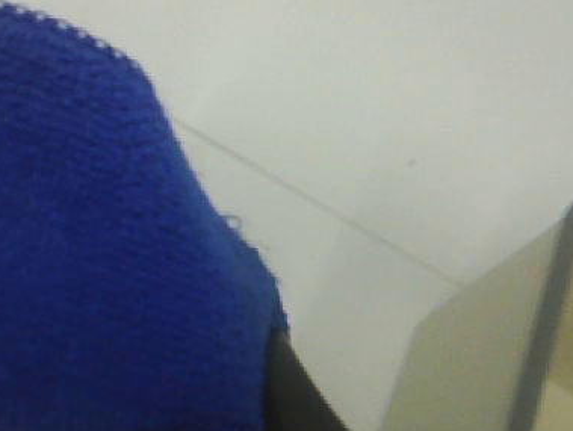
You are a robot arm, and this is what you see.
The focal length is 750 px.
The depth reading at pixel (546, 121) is 810 millimetres.
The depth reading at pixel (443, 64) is 785 millimetres.
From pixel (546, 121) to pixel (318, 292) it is 346 millimetres.
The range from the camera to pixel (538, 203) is 760 millimetres.
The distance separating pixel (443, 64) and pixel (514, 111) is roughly 89 millimetres.
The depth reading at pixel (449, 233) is 702 millimetres.
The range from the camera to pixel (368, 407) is 601 millimetres.
